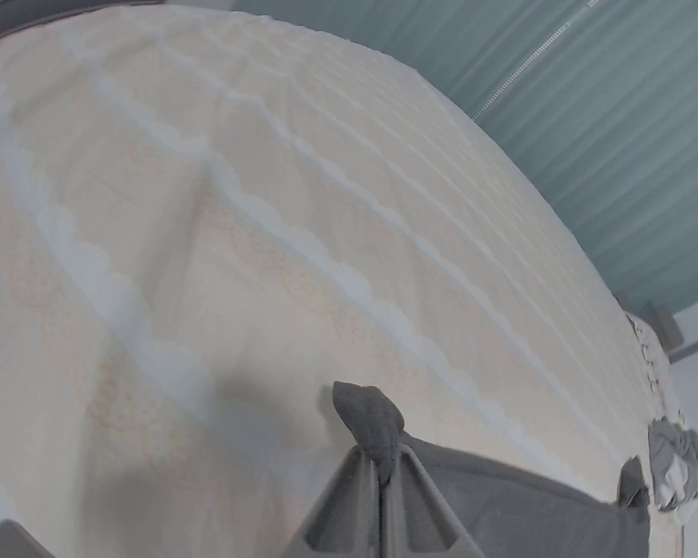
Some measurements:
**What's the range from the camera to the point at x=478, y=368? Round it. Don't use digits.**
fifteen centimetres

**What's the range from the camera to the point at x=468, y=239? Round it. Don't use digits.**
twenty-four centimetres

**What's the range from the camera to the point at x=555, y=343? Round it. Don't use digits.**
twenty-three centimetres

**What's the range from the camera to the point at x=202, y=260? Round it. Don't use digits.**
ten centimetres

**What's the range from the camera to the point at x=613, y=241? Round it. Don't use digits.**
one hundred four centimetres

**What's the range from the camera to the point at x=376, y=248? Round it. Don't use digits.**
sixteen centimetres

**Tell me the distance from the camera to the point at x=534, y=520. Round it. Don't use digits.**
ten centimetres

**Determine the distance from the point at x=468, y=239 to the point at x=555, y=343. Round it. Don't use digits.**
fifteen centimetres

